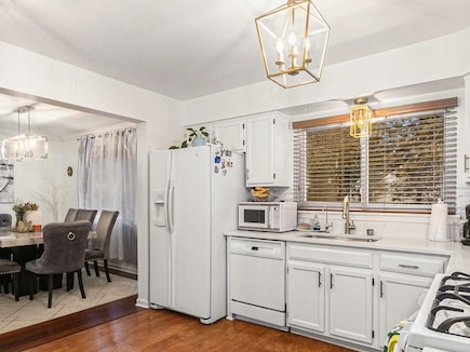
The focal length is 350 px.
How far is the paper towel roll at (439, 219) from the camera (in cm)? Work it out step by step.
Edges: (438, 198), (438, 241)
Real span ≈ 34.2 cm
Span in the image = 241 - 198 = 43 px
Distance = focal length × real span / span in the image = 350 × 34.2 / 43 = 278.4 cm
